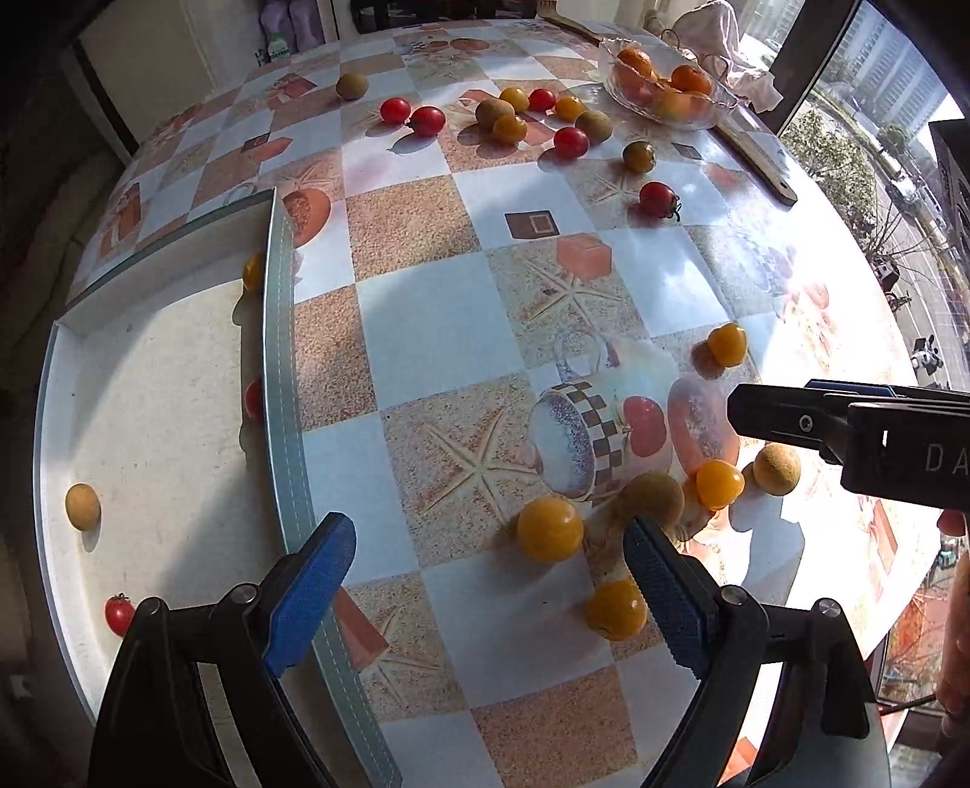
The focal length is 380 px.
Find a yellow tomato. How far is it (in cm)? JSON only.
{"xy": [548, 529], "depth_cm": 12.2}
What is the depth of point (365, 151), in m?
0.192
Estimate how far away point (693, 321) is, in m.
0.167
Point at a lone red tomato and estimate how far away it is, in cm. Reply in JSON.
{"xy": [657, 199], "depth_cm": 17.1}
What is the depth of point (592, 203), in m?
0.184
